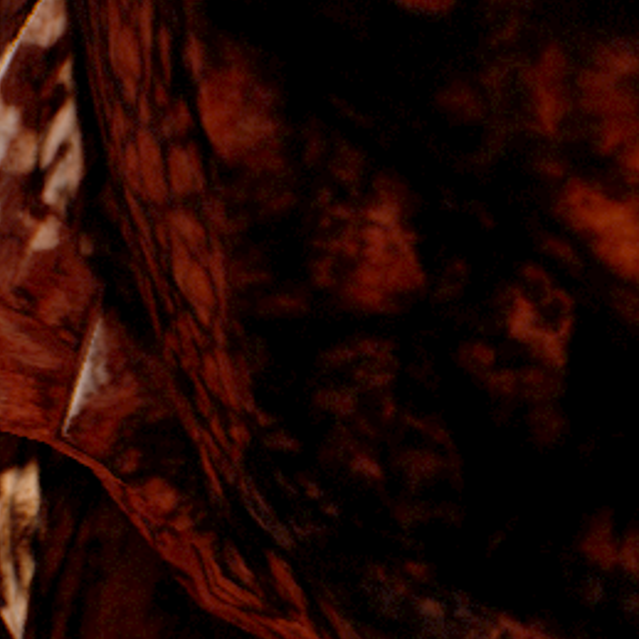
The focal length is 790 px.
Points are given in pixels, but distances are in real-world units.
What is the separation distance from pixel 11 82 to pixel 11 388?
10.4 feet

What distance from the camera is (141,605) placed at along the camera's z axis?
43.0ft

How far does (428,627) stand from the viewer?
460 cm

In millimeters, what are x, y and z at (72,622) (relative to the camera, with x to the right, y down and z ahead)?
(-3924, 5131, 14082)

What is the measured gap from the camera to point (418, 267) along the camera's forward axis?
3955mm

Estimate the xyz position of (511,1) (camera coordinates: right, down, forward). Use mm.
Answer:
(669, -1068, 2679)

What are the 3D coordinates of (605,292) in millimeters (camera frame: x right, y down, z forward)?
(1370, -129, 3579)

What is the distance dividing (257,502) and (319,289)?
73.6 inches

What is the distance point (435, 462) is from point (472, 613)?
977 millimetres

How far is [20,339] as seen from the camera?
26.6 ft

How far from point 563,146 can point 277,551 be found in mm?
3530

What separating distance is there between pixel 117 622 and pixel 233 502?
28.4ft

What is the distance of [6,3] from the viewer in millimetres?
14722

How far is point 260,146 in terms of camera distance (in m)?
3.80

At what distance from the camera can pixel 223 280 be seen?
14.4ft

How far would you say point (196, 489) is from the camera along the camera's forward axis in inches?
265

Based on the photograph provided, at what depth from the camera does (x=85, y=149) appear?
265 inches
